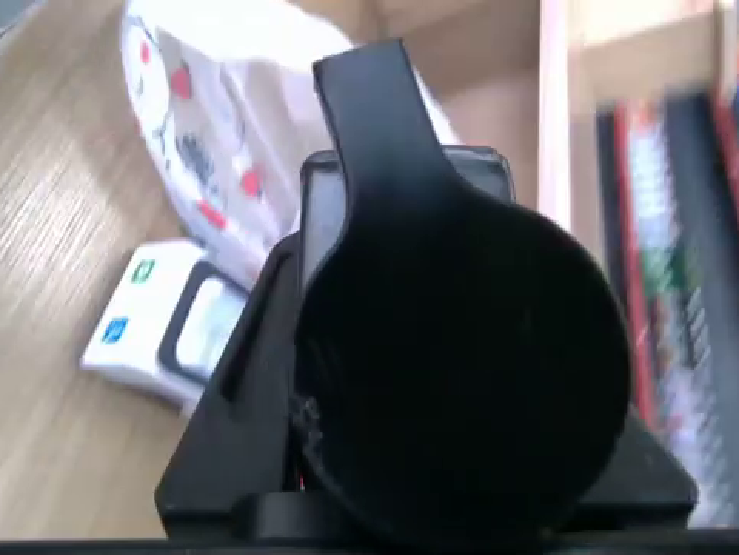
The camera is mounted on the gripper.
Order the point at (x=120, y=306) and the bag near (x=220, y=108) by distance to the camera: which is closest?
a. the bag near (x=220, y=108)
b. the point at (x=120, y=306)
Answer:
b. the point at (x=120, y=306)
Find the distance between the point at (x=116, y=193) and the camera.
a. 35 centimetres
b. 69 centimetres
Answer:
a. 35 centimetres
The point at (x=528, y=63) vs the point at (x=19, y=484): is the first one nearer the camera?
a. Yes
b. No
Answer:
b. No
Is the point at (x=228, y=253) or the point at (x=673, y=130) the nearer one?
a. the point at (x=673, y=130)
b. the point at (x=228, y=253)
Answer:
b. the point at (x=228, y=253)
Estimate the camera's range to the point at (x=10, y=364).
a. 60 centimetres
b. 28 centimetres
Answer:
b. 28 centimetres
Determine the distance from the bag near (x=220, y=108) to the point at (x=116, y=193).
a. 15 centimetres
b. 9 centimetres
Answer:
a. 15 centimetres
